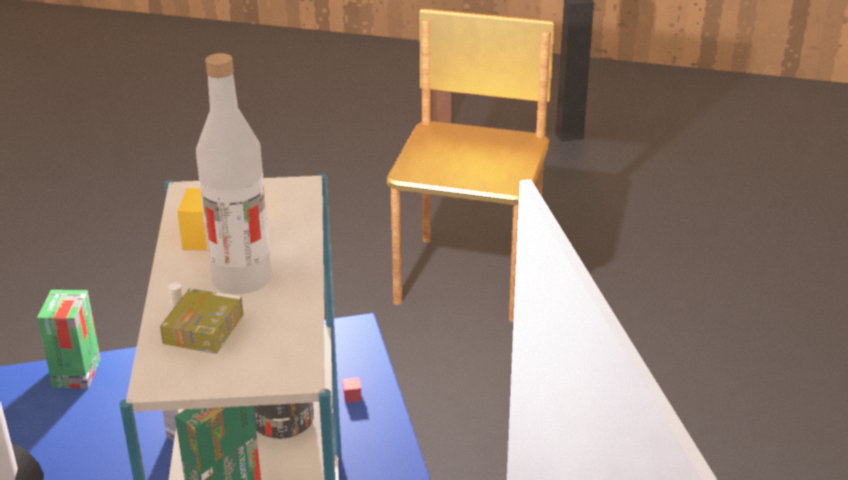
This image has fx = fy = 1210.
**Question:** Find the distance between the box located at x=202, y=320 and the camera. Report lengths in m.
**Answer:** Approximately 1.42 metres.

**Question:** which is nearer, the bottle located at x=232, y=189 or the block located at x=352, y=390
**Answer:** Should be the bottle.

**Question:** What's the camera depth reading for pixel x=79, y=384 (m)?
**Answer:** Pixel x=79, y=384 sits about 2.21 metres away.

**Question:** How far from the camera would you say the cap located at x=175, y=293 is (m)?
**Answer:** I'd estimate 1.47 metres.

**Question:** How far into the scene is pixel x=45, y=326, counting from the camera (m)?
**Answer:** About 2.14 metres from the camera.

**Question:** Who is nearer to the camera, pixel x=175, y=466 or pixel x=54, y=353?
**Answer:** Pixel x=175, y=466 sits closer.

**Question:** Please tell me the depth of pixel x=365, y=232 as seen from the camera. Report lengths in m.
**Answer:** 4.27 metres, roughly.

